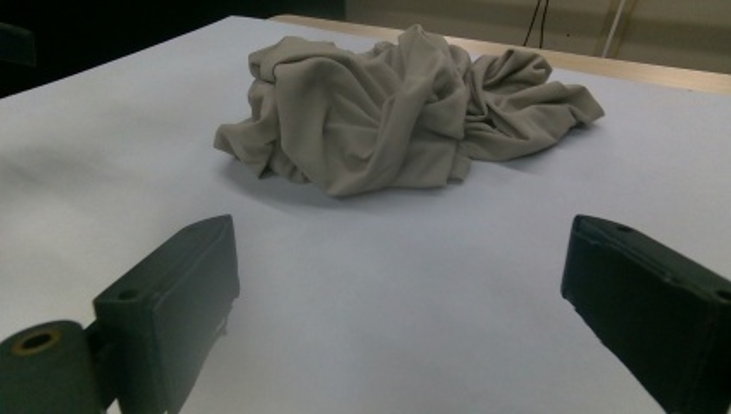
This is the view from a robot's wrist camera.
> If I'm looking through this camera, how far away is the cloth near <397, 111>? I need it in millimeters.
Maybe 213 millimeters.
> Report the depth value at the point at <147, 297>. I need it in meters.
Roughly 0.061 meters from the viewpoint.
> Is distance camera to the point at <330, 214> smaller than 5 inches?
No
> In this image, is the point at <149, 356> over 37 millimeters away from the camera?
Yes
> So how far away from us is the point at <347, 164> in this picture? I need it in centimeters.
Close to 23.1 centimeters.
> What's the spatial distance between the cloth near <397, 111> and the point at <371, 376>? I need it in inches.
~5.5 inches
